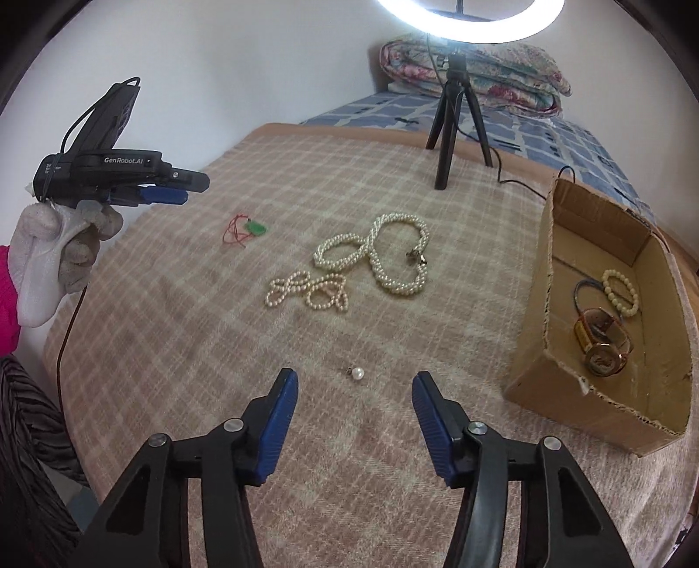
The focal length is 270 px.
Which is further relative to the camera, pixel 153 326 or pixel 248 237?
pixel 248 237

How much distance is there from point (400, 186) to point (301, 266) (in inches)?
6.94

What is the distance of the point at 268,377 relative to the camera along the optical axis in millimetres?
186

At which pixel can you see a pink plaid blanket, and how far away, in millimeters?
(184, 332), 219 millimeters

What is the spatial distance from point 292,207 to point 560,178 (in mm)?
331

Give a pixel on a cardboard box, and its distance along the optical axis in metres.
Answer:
(533, 350), 0.123 metres

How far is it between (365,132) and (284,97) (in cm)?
32.2

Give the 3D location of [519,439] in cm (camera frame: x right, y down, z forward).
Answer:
(11.1, 9.0, 13.6)

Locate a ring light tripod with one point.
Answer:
(455, 131)

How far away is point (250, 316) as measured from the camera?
0.221 meters

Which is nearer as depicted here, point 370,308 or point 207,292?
point 370,308

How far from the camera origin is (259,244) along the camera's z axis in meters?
0.278

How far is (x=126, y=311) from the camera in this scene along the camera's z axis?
24.6cm

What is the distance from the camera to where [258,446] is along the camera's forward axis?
6.8 centimetres

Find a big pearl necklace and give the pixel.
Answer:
[385,254]

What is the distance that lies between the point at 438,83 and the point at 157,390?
3.889ft

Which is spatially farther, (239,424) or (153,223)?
(153,223)

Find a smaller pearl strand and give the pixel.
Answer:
(306,291)

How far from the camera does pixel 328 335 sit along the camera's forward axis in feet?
0.662

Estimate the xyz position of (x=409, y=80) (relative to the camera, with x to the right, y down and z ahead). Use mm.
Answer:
(226, -882, 769)

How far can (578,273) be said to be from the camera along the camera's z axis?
0.671 feet

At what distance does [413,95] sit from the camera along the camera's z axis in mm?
803
